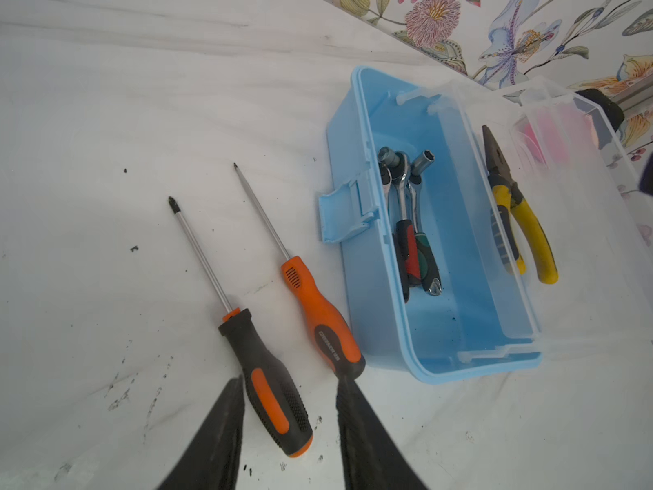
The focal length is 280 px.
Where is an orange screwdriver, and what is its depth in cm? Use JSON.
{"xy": [332, 339], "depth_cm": 21.1}
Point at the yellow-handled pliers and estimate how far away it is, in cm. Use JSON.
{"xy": [512, 205], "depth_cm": 26.9}
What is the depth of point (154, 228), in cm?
21.6
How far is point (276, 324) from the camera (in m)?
0.227
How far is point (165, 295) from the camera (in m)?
0.203
